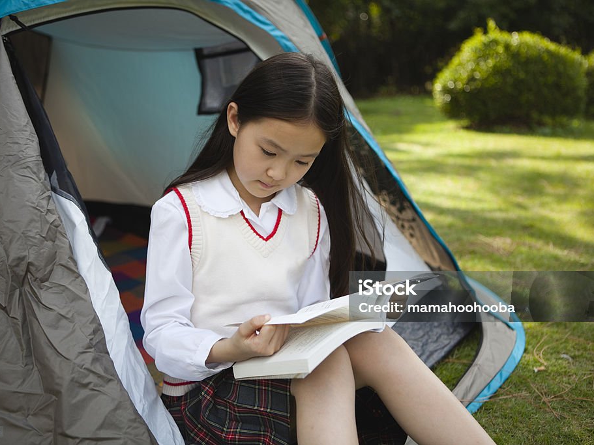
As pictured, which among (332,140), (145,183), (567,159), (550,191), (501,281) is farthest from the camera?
(567,159)

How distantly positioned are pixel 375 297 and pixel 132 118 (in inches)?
83.8

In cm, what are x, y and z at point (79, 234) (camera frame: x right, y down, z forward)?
(-52, 3, 139)

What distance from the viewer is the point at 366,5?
1115 centimetres

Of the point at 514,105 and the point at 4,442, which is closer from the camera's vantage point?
the point at 4,442

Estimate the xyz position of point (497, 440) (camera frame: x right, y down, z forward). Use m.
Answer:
(0.53, 0.58, 1.57)

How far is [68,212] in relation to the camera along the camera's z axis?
4.62 ft

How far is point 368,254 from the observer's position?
1.89m

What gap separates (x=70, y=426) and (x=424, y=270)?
1.37m

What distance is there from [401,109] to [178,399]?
790 cm

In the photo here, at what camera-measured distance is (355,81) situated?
11.1m

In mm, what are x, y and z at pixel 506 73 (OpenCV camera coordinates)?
(2235, -1584, 6280)

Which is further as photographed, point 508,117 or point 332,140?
point 508,117

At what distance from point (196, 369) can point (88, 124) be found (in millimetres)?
2160

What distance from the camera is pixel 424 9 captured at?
1106 centimetres

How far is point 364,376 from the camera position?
1321 millimetres

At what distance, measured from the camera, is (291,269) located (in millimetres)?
1417

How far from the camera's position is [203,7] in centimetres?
172

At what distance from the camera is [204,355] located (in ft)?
3.91

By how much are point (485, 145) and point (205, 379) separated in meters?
4.88

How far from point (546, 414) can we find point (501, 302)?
69 centimetres

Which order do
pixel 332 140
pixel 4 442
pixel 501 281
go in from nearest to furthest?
pixel 4 442, pixel 332 140, pixel 501 281

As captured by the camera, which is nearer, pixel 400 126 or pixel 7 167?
pixel 7 167
